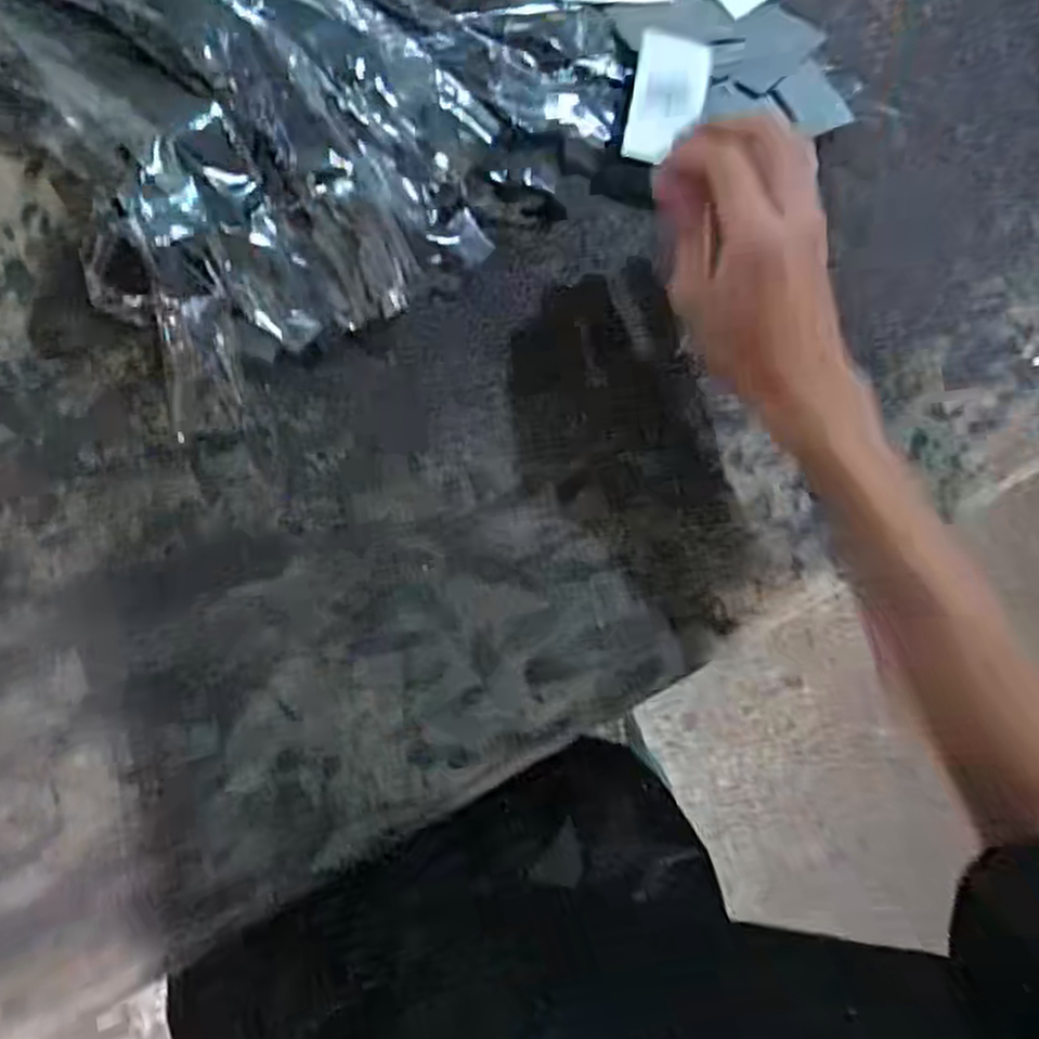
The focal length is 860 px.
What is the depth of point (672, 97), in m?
0.470
